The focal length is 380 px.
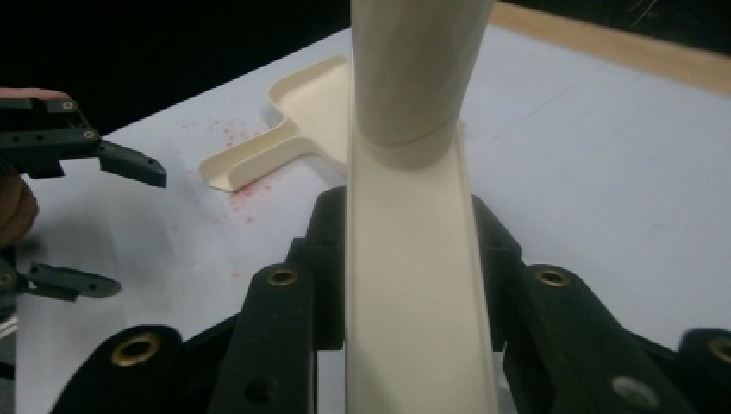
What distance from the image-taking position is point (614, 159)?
0.253 m

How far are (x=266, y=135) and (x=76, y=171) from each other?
0.186 m

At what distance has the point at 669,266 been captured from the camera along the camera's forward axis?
0.196 meters

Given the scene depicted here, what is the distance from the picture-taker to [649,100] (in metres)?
0.288

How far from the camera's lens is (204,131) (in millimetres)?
353

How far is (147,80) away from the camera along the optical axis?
48.3 centimetres

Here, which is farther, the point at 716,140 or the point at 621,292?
the point at 716,140

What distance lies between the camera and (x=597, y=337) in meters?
0.057

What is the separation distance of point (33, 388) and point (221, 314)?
0.105m

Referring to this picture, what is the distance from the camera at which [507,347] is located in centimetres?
7.4

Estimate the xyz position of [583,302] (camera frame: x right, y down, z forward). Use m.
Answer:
(0.038, 0.017, 0.065)

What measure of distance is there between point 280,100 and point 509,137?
0.702 feet

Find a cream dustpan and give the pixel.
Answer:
[297, 130]

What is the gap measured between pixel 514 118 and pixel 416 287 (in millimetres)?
263

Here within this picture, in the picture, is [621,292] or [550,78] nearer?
[621,292]

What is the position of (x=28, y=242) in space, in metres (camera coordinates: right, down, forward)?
(-0.257, 0.027, 0.284)

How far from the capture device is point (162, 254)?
10.09 inches

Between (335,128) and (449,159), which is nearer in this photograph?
(449,159)
